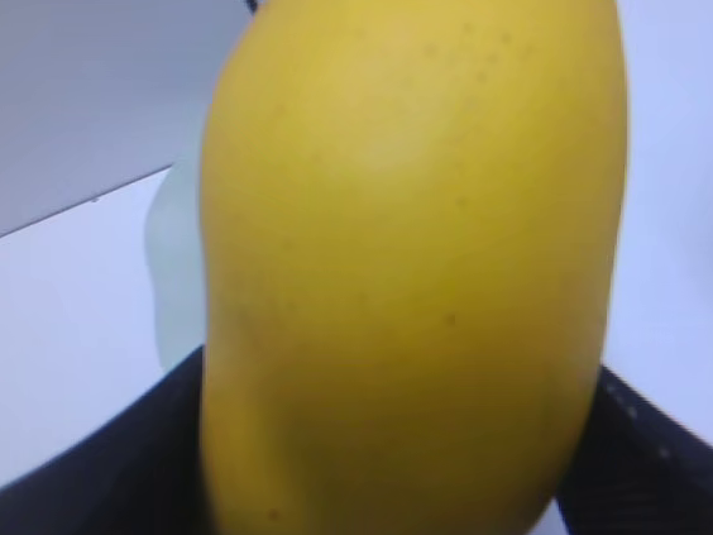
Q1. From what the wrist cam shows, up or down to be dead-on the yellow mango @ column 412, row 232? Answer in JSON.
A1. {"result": "up"}

